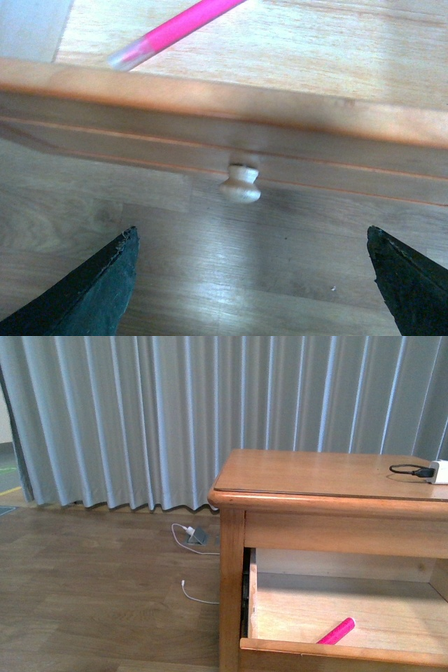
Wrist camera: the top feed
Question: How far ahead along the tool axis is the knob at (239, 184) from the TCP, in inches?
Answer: 2.3

